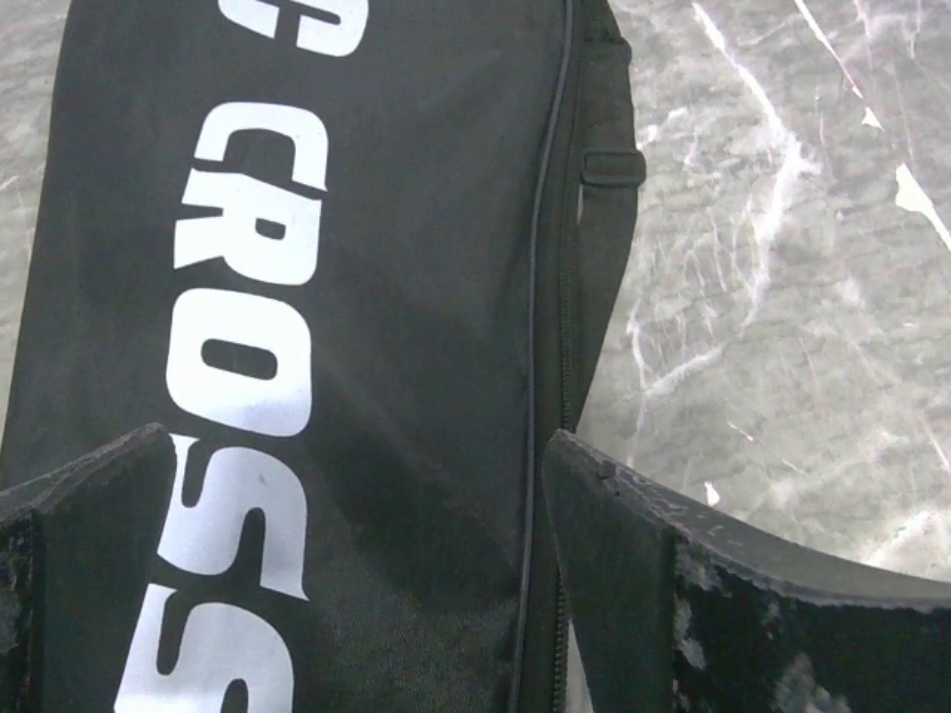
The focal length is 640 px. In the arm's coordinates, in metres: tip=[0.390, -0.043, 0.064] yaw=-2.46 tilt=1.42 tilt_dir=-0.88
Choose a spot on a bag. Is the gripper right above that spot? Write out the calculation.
Bag: pixel (343, 177)
Spot straight below the gripper: (370, 479)
Error right in the image ≈ -0.010 m
Error up in the image ≈ 0.106 m
Image right, in the arm's axes = (cos(yaw), sin(yaw)) = (cos(-2.46), sin(-2.46)) = (-0.777, -0.630)
Image up, in the arm's axes = (-sin(yaw), cos(yaw)) = (0.630, -0.777)
Move = error right · image right + error up · image up = -0.010 · (-0.777, -0.630) + 0.106 · (0.630, -0.777) = (0.075, -0.076) m
New position = tip + move = (0.390, -0.043) + (0.075, -0.076) = (0.465, -0.119) m
Distance to move = √(0.075² + (-0.076)²) = 0.107 m
Lined up (within 0.02 m)? 0.107 ≥ 0.02, so no
